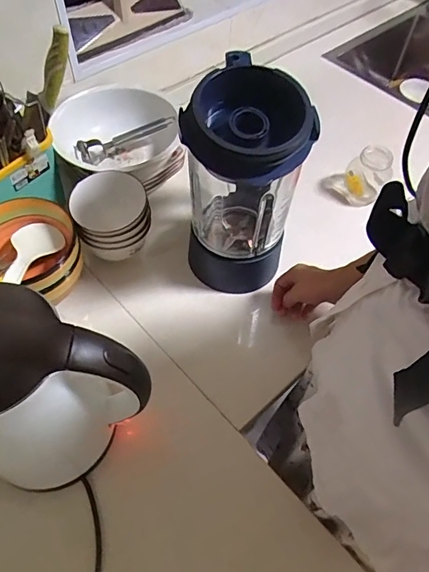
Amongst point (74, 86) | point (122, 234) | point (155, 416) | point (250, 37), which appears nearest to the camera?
point (155, 416)

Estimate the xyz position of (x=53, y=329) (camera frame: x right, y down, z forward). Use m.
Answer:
(-0.140, 0.038, 0.391)

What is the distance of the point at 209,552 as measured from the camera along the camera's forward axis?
0.532m

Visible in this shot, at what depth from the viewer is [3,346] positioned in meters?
0.378

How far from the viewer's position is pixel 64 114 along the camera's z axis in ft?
2.552

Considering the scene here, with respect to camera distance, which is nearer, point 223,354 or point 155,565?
point 155,565

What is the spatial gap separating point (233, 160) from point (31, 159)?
35.3 cm

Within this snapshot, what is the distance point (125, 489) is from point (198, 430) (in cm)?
11.4

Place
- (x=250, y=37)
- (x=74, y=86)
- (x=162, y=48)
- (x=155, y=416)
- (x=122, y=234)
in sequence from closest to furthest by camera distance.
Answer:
1. (x=155, y=416)
2. (x=122, y=234)
3. (x=74, y=86)
4. (x=162, y=48)
5. (x=250, y=37)

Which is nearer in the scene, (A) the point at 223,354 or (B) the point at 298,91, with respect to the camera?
(B) the point at 298,91

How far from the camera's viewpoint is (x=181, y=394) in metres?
0.618

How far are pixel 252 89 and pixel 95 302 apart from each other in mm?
375

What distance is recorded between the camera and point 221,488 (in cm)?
56.7

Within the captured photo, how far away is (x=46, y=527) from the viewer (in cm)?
51.0

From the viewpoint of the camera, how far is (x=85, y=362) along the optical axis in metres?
0.392

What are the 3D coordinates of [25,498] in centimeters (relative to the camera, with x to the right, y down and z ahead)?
(-21.9, 24.6, 51.9)

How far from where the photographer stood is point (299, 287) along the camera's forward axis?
61.1 centimetres

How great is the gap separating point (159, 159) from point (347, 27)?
2.468ft

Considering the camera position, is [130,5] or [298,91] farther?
[130,5]

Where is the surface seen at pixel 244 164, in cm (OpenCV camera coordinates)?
(3.2, -13.3, 49.0)

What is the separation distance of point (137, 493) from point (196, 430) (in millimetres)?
104

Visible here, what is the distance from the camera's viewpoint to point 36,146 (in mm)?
652

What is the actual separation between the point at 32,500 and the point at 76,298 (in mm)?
279
